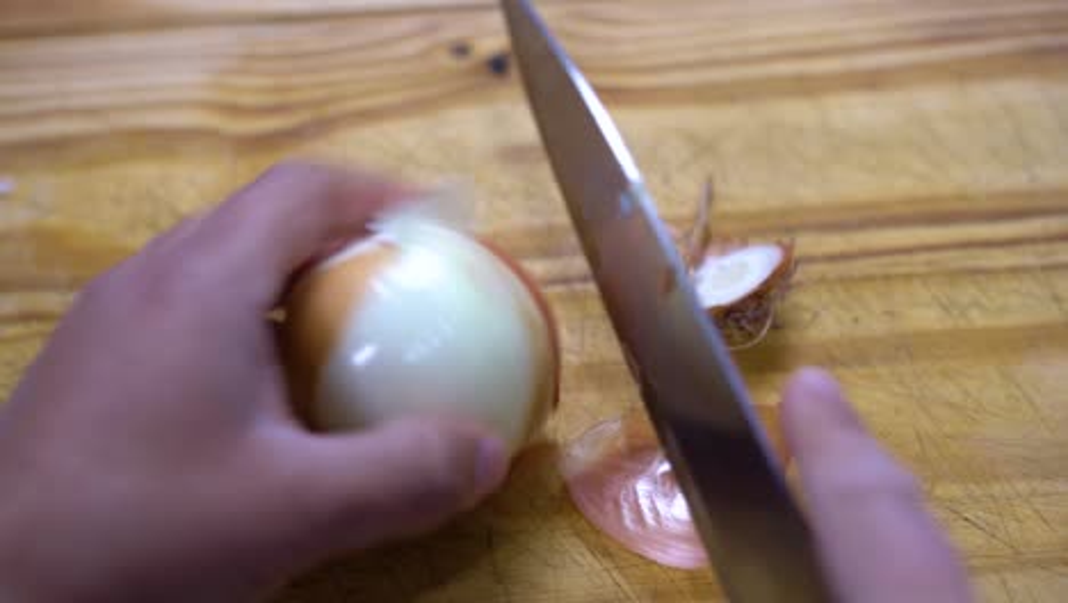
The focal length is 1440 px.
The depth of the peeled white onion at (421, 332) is 16.3 inches.
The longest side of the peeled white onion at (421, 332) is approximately 3.1 inches.
